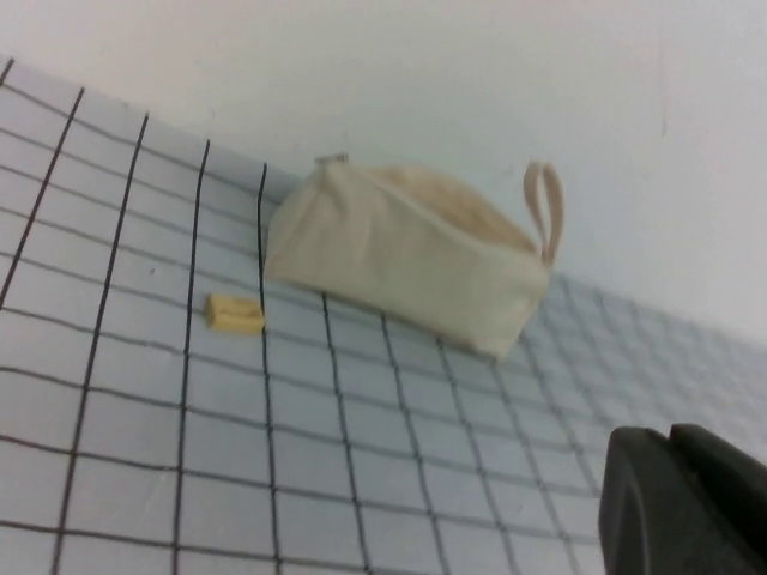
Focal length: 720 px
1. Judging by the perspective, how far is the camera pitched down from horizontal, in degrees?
30
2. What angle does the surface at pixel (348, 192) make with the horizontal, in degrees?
70
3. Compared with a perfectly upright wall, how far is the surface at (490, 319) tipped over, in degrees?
3
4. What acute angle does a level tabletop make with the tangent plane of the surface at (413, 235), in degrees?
90
